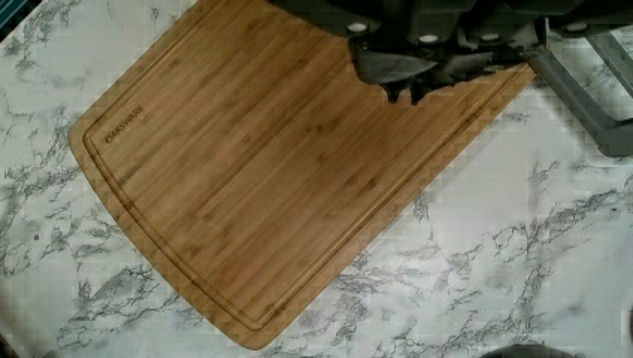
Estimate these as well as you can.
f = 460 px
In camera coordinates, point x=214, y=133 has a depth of 45 centimetres.
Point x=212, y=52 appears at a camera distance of 47 centimetres.
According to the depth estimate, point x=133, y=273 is 46 centimetres from the camera.
